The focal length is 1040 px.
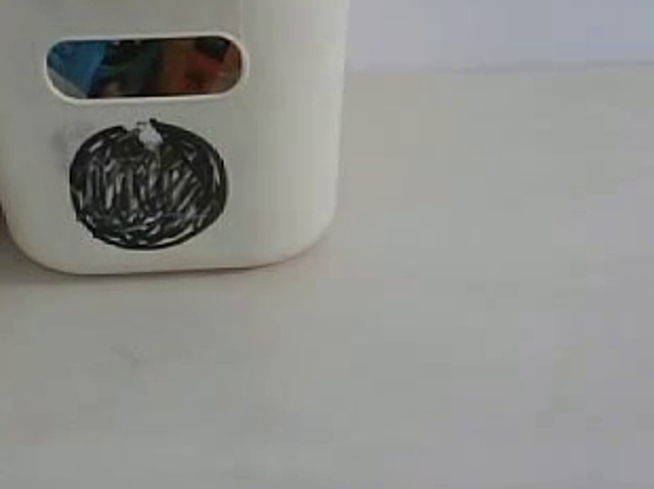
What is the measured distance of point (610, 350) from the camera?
1.391 feet

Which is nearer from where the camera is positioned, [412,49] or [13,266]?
[13,266]

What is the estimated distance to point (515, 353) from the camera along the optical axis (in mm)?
425

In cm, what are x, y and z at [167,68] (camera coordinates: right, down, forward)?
(-7.3, -8.1, 48.3)

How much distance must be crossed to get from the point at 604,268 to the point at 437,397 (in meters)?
0.12

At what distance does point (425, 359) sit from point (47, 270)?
183 mm

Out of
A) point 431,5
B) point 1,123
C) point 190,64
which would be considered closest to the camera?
point 1,123

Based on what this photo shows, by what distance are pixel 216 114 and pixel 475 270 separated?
0.459 ft

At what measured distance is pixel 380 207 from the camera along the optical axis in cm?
52.5

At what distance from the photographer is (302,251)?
1.597 feet

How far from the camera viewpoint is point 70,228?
0.45 m

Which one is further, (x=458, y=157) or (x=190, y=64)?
(x=458, y=157)

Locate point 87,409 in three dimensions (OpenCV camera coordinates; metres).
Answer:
(-0.093, 0.064, 0.398)

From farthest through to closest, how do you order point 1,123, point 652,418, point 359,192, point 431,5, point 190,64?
1. point 431,5
2. point 359,192
3. point 190,64
4. point 1,123
5. point 652,418

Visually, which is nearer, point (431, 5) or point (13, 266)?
point (13, 266)

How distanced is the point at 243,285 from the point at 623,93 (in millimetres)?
295

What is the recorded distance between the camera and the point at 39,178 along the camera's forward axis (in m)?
0.44

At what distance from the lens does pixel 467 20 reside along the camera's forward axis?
2.142ft

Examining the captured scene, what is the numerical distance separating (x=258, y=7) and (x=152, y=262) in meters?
0.13

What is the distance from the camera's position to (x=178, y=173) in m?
0.44

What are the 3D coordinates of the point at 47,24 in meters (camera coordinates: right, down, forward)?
(-0.105, -0.082, 0.394)

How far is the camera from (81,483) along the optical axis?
36.4cm

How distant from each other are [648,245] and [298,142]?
0.17m
